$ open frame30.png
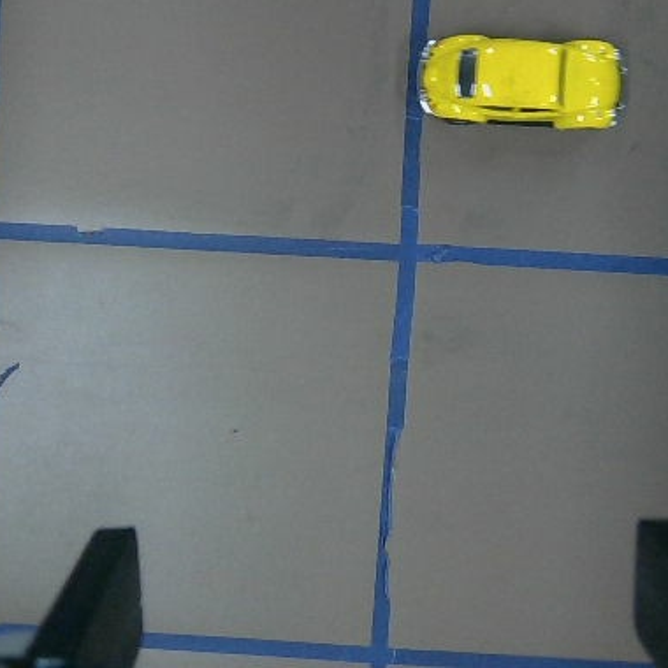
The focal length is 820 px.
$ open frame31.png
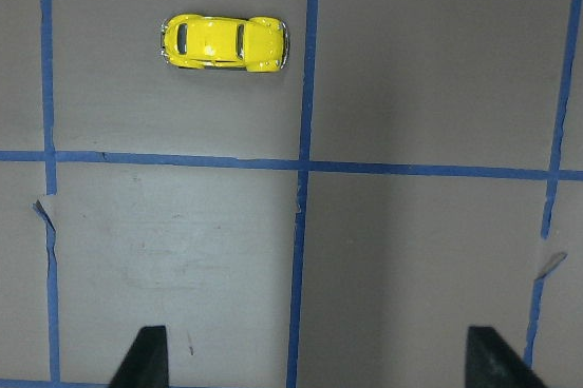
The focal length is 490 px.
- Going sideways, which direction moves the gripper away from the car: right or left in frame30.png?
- Left
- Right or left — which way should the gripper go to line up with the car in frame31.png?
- Left
